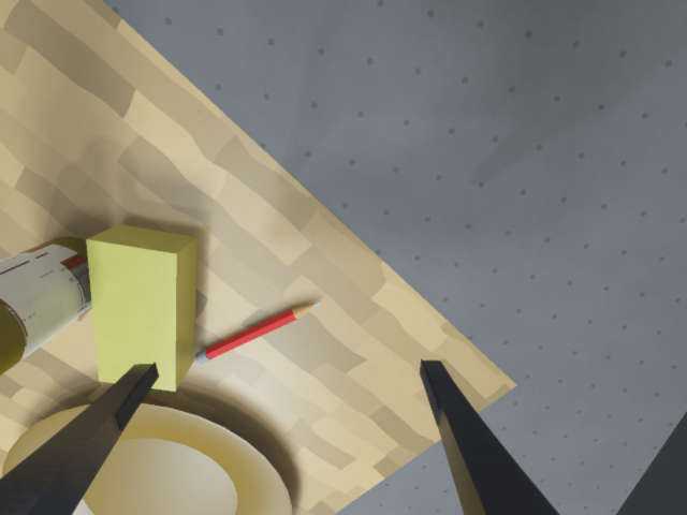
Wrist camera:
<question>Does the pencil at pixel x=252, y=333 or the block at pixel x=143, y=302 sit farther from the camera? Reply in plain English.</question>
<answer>Probably the pencil.</answer>
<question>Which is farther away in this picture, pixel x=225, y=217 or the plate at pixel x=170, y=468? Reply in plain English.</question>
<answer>Looks like the plate at pixel x=170, y=468.</answer>
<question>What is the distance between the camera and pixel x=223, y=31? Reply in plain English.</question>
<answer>Pixel x=223, y=31 sits about 181 mm away.</answer>
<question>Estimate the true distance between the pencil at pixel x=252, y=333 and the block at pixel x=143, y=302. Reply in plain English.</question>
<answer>Around 70 mm.</answer>
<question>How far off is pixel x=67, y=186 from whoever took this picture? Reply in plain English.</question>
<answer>Close to 209 mm.</answer>
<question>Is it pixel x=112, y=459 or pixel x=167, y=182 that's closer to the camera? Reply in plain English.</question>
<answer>Should be pixel x=167, y=182.</answer>
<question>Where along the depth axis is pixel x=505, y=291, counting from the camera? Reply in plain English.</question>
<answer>Maybe 237 mm.</answer>
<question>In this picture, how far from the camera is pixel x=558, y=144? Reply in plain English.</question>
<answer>Pixel x=558, y=144 sits about 202 mm away.</answer>
